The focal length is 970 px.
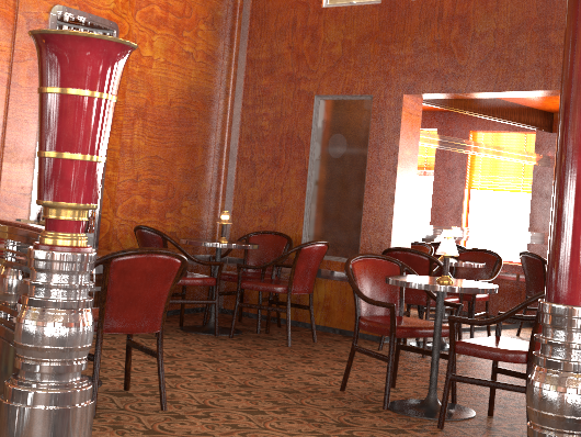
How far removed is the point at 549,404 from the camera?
2.95 meters

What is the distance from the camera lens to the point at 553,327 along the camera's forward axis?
299cm

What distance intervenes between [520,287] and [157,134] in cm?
399

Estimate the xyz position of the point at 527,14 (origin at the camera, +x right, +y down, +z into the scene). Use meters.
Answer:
(1.77, -1.52, 7.06)

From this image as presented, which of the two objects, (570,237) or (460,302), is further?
(460,302)

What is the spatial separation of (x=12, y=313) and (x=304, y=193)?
409 cm

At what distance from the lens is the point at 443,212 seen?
8735 millimetres

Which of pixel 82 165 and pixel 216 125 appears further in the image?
pixel 216 125

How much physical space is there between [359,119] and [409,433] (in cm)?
398

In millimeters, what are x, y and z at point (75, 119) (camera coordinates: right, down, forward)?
(-759, -354, 3511)

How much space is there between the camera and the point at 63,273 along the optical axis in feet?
11.6

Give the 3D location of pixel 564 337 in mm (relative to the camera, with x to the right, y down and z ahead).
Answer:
(844, 368, 2965)

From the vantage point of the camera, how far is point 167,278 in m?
4.92

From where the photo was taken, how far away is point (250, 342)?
753 centimetres

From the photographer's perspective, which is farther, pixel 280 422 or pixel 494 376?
pixel 494 376

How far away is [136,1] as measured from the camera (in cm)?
795

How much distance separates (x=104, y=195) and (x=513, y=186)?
4.09 m

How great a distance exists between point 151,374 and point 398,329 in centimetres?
153

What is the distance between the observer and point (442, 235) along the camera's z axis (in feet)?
26.2

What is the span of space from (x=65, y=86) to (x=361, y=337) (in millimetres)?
5086

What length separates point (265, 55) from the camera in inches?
355

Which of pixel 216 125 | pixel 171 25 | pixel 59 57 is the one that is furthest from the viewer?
pixel 216 125

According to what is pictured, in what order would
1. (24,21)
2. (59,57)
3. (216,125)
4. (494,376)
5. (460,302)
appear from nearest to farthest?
(59,57) → (494,376) → (24,21) → (460,302) → (216,125)
